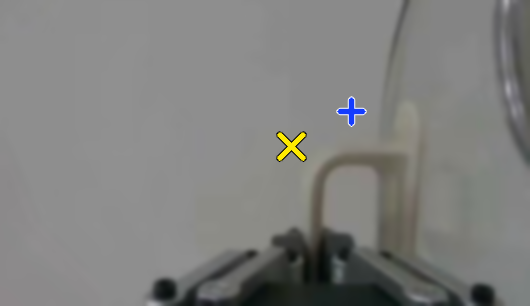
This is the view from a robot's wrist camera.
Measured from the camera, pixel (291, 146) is 53.9 centimetres away.
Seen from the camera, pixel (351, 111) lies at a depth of 52.5 centimetres.
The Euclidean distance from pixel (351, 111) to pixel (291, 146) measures 7.7 centimetres.
